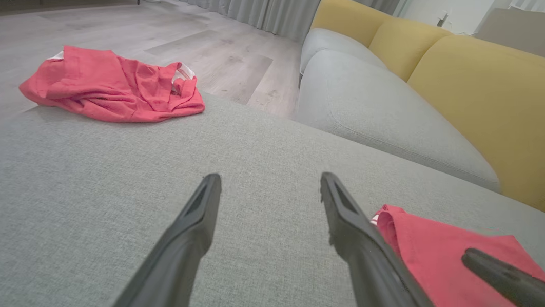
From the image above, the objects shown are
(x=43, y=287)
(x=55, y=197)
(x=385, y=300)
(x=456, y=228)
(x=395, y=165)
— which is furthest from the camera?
(x=395, y=165)

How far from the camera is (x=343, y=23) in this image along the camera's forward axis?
8.349 feet

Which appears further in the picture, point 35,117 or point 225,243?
point 35,117

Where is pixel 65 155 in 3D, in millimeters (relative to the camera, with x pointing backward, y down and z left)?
(-247, 2, 209)

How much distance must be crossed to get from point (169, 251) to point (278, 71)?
211.6 cm

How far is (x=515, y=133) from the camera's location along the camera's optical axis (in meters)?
0.750

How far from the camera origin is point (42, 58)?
111.2 cm

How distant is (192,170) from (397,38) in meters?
2.153

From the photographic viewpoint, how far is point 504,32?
134.6 centimetres

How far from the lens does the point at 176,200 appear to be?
238 millimetres

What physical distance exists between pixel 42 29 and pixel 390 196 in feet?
6.374

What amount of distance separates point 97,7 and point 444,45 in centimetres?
250.6

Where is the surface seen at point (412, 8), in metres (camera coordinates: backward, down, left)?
(-2.653, -1.532, -1.482)

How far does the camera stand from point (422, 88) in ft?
4.516

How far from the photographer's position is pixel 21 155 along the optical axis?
0.769 ft

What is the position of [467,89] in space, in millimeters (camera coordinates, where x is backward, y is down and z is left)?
(-1029, -267, -806)

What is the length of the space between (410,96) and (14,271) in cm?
122.0

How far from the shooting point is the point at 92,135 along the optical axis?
0.928ft

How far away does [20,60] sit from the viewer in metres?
1.037

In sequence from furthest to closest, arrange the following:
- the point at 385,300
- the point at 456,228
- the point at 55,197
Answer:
1. the point at 456,228
2. the point at 55,197
3. the point at 385,300

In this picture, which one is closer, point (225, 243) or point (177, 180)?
point (225, 243)

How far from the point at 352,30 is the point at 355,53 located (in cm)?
111.9

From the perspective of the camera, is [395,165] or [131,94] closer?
[131,94]
